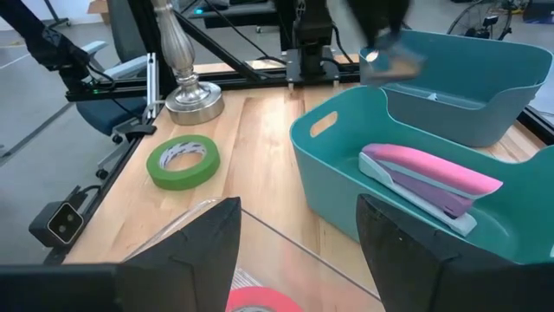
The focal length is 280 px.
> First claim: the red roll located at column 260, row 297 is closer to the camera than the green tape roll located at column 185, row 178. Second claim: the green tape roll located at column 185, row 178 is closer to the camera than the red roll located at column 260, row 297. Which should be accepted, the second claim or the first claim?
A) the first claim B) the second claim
A) the first claim
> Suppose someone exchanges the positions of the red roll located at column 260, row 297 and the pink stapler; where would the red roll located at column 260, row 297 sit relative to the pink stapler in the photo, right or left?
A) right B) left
A) right
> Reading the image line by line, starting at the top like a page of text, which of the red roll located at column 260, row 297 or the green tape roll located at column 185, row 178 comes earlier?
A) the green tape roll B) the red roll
A) the green tape roll
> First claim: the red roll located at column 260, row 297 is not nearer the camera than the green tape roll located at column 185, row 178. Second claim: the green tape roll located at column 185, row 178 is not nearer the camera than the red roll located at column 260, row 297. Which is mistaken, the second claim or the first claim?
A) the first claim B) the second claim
A) the first claim
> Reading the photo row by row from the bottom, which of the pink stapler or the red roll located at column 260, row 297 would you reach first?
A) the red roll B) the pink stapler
A) the red roll
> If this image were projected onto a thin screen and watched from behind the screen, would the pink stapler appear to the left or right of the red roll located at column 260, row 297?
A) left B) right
A) left
